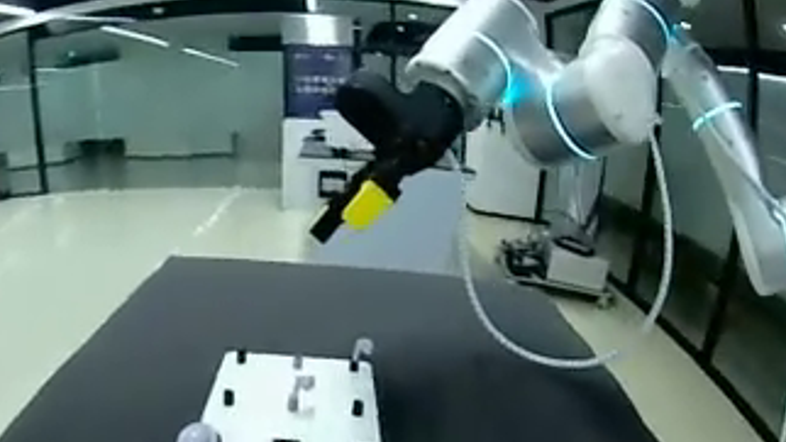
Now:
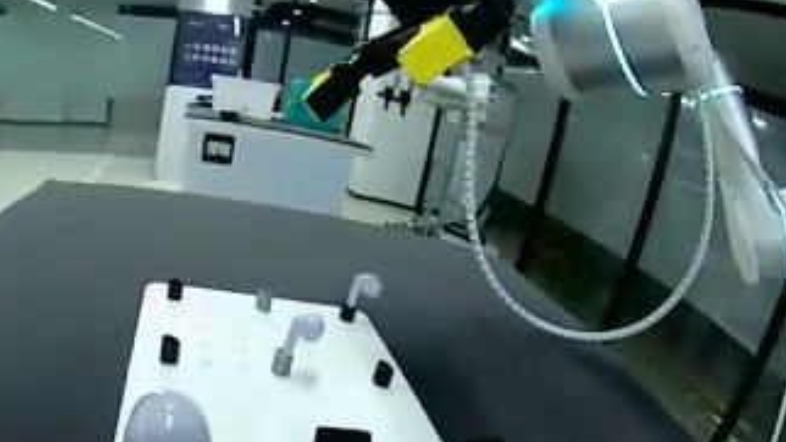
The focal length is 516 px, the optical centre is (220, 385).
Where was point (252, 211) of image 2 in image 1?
[325, 274]
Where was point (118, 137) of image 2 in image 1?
[245, 168]
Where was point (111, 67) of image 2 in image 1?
[229, 99]
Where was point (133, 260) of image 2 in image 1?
[222, 330]
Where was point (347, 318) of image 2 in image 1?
[354, 368]
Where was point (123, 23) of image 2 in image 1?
[235, 55]
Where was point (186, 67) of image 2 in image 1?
[299, 99]
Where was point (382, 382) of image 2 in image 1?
[357, 412]
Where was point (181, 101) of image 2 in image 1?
[298, 135]
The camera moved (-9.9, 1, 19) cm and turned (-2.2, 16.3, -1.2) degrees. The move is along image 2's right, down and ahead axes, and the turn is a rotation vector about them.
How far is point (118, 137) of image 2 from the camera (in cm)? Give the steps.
In image 1: (245, 168)
Lens distortion: too large to triangulate
Depth by eye ~ 454.5 cm
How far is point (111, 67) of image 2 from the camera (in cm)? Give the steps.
In image 1: (229, 99)
Lens distortion: too large to triangulate
Depth by eye ~ 419.5 cm
